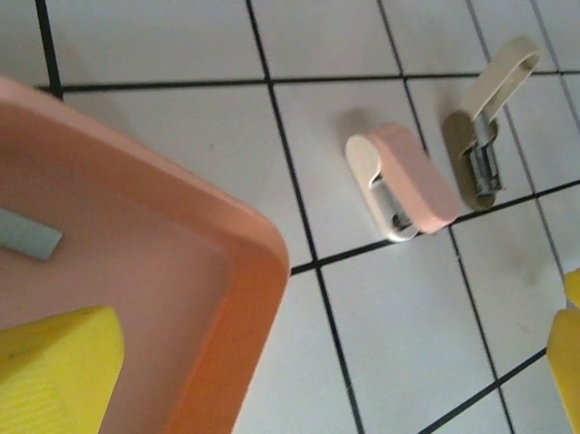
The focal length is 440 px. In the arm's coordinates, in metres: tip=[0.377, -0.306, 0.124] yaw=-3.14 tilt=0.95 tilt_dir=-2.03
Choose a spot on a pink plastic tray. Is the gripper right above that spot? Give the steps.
Pink plastic tray: at (199, 269)
Spot straight below the gripper: (190, 329)
Error right in the image ~ 0.001 m
Error up in the image ~ 0.025 m
Image right, in the arm's axes = (cos(yaw), sin(yaw)) = (cos(-3.14), sin(-3.14)) = (-1.000, -0.002)
Image up, in the arm's axes = (-sin(yaw), cos(yaw)) = (0.002, -1.000)
Move = error right * image right + error up * image up = 0.001 * (-1.000, -0.002) + 0.025 * (0.002, -1.000) = (-0.001, -0.025) m
Goal = tip + move = (0.377, -0.306) + (-0.001, -0.025) = (0.376, -0.331) m
Length of the move = sqrt((-0.001)**2 + (-0.025)**2) = 0.025 m
Lined up (within 0.02 m)? 0.025 >= 0.02, so no
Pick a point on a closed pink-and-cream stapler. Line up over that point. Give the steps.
Closed pink-and-cream stapler: at (403, 180)
Spot straight below the gripper: (190, 329)
Error right in the image ~ 0.090 m
Error up in the image ~ 0.072 m
Image right, in the arm's axes = (cos(yaw), sin(yaw)) = (cos(-3.14), sin(-3.14)) = (-1.000, -0.002)
Image up, in the arm's axes = (-sin(yaw), cos(yaw)) = (0.002, -1.000)
Move = error right * image right + error up * image up = 0.090 * (-1.000, -0.002) + 0.072 * (0.002, -1.000) = (-0.090, -0.072) m
Goal = tip + move = (0.377, -0.306) + (-0.090, -0.072) = (0.287, -0.378) m
Length of the move = sqrt((-0.090)**2 + (-0.072)**2) = 0.115 m
Lined up before moving (within 0.02 m)? 0.115 >= 0.02, so no
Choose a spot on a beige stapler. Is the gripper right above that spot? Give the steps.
Beige stapler: at (481, 123)
Spot straight below the gripper: (190, 329)
Error right in the image ~ 0.165 m
Error up in the image ~ 0.126 m
Image right, in the arm's axes = (cos(yaw), sin(yaw)) = (cos(-3.14), sin(-3.14)) = (-1.000, -0.002)
Image up, in the arm's axes = (-sin(yaw), cos(yaw)) = (0.002, -1.000)
Move = error right * image right + error up * image up = 0.165 * (-1.000, -0.002) + 0.126 * (0.002, -1.000) = (-0.165, -0.126) m
Goal = tip + move = (0.377, -0.306) + (-0.165, -0.126) = (0.212, -0.432) m
Length of the move = sqrt((-0.165)**2 + (-0.126)**2) = 0.208 m
Lined up (within 0.02 m)? 0.208 >= 0.02, so no
